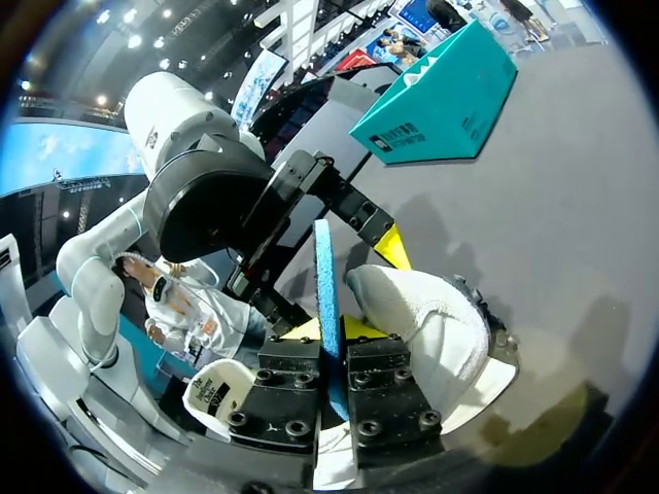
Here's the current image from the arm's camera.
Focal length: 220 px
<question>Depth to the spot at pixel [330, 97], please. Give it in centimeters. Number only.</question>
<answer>71.0</answer>
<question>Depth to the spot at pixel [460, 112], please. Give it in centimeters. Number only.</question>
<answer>23.6</answer>
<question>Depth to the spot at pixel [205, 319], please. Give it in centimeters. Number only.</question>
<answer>102.4</answer>
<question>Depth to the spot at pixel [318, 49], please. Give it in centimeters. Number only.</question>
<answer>435.7</answer>
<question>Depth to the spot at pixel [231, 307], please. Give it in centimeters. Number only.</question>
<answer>112.7</answer>
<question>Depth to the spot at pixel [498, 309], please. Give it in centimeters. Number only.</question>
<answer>13.2</answer>
